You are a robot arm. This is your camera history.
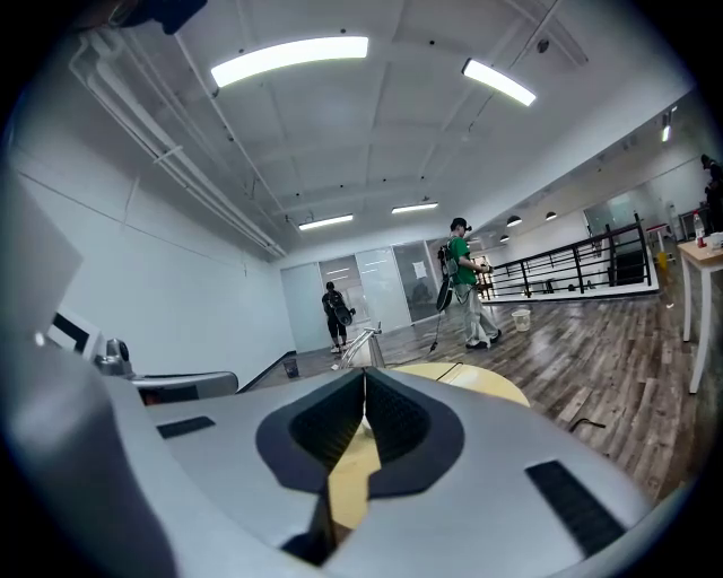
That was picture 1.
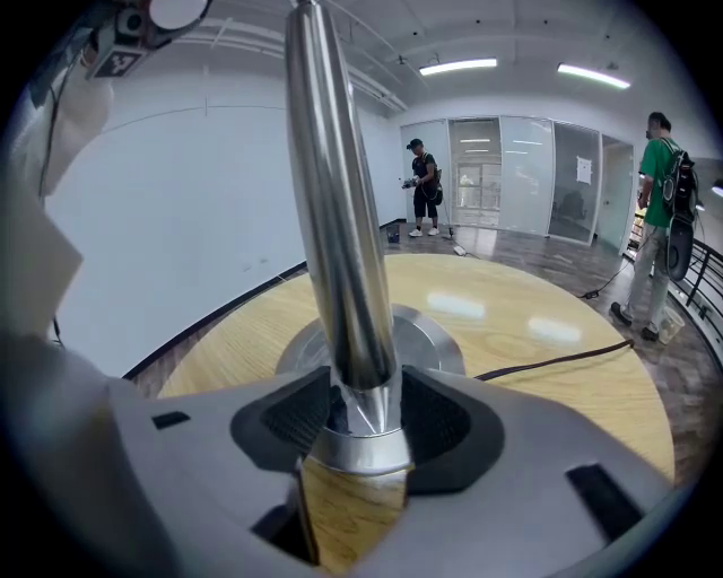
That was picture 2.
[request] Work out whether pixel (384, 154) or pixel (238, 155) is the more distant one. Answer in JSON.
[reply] {"estimate": "pixel (384, 154)"}
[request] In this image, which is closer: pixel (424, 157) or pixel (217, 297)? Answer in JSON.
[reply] {"estimate": "pixel (217, 297)"}
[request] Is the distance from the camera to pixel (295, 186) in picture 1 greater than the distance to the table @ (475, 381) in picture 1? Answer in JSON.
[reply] {"estimate": true}
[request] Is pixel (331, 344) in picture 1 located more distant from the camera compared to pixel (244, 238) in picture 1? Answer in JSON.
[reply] {"estimate": true}
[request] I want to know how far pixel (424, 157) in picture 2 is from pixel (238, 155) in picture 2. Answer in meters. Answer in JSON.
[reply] {"estimate_m": 2.79}
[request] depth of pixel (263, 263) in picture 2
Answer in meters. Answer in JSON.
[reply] {"estimate_m": 2.08}
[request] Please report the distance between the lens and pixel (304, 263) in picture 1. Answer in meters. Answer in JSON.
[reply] {"estimate_m": 4.95}
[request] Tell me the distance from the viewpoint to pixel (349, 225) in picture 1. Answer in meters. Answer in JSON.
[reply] {"estimate_m": 5.15}
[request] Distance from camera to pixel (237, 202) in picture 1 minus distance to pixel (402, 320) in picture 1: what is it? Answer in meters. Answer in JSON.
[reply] {"estimate_m": -1.81}
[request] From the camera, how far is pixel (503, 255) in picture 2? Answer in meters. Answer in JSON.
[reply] {"estimate_m": 1.98}
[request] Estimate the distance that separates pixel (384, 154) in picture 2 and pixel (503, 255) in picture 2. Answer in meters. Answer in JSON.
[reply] {"estimate_m": 3.31}
